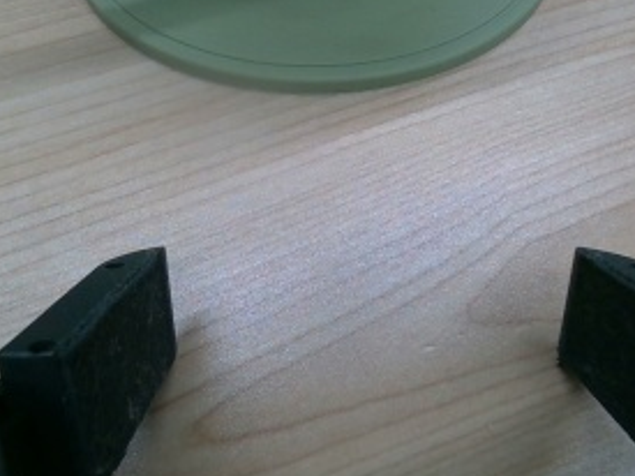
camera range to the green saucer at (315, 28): 142mm
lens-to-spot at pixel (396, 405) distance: 97mm
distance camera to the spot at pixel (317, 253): 113mm
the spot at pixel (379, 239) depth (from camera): 115mm
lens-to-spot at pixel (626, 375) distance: 75mm
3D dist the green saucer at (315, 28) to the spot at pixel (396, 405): 103mm
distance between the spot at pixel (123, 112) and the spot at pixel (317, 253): 66mm
